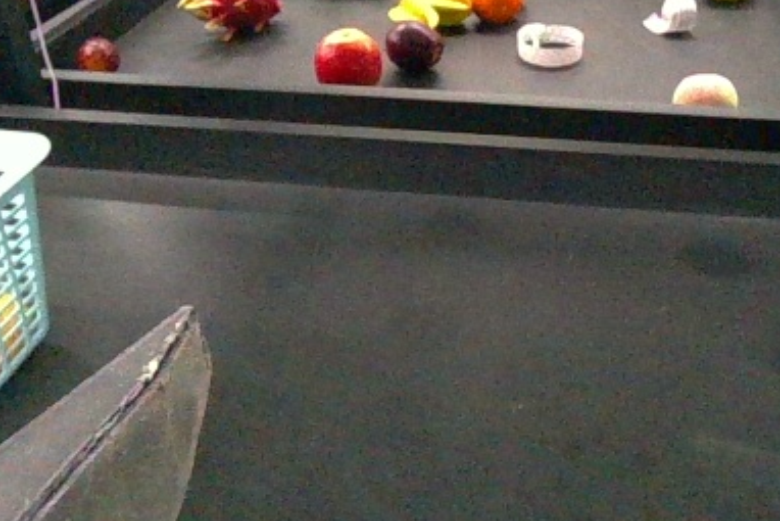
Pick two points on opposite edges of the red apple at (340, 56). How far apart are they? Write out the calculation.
Physical size ≈ 8.7 cm
Opposite edges: (315, 56), (380, 56)
Apparent size = 380 - 315 = 65 px
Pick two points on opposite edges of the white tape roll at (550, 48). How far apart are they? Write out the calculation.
Physical size ≈ 9.9 cm
Opposite edges: (516, 43), (583, 49)
Apparent size = sqrt((583 - 516)^2 + (49 - 43)^2) = 67 px
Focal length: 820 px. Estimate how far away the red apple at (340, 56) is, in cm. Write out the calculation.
Distance from the camera = focal length * physical size / apparent size = 820 * 8.7 / 65 = 109.8 cm
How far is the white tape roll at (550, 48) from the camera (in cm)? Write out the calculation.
Distance from the camera = focal length * physical size / apparent size = 820 * 9.9 / 67 = 121.2 cm
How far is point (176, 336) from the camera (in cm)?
9.1
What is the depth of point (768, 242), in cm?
81.6
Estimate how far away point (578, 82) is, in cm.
113.1
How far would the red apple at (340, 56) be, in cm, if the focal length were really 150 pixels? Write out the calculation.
Distance from the camera = focal length * physical size / apparent size = 150 * 8.7 / 65 = 20.1 cm
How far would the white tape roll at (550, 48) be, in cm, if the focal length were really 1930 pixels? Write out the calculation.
Distance from the camera = focal length * physical size / apparent size = 1930 * 9.9 / 67 = 285.2 cm
